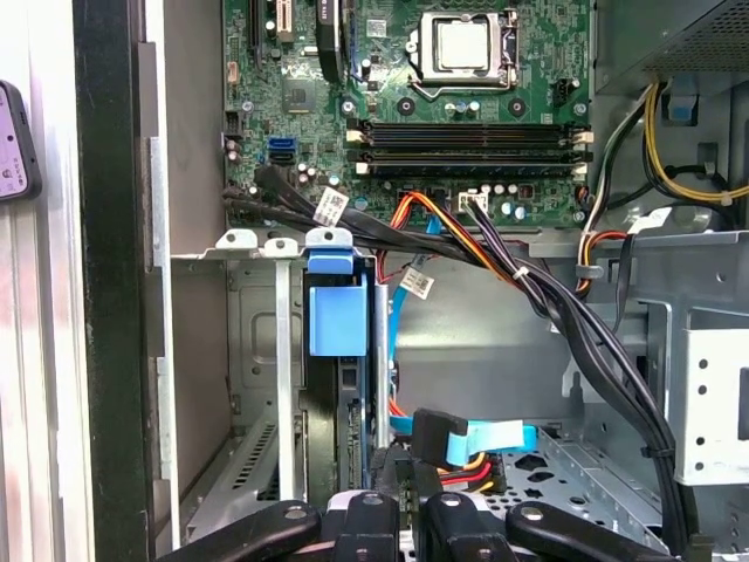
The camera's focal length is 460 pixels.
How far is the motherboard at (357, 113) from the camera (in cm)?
30.7
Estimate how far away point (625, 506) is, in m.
0.224
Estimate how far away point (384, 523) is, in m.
0.101
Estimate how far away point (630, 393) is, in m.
0.214
